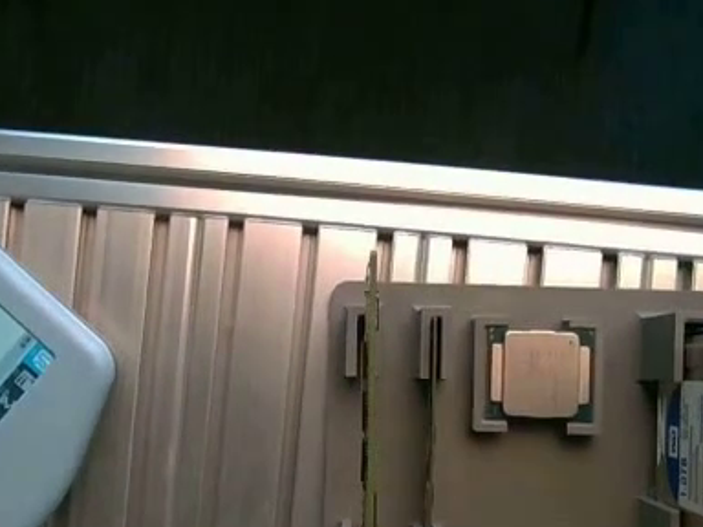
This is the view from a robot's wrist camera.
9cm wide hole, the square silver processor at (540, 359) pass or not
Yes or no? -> yes
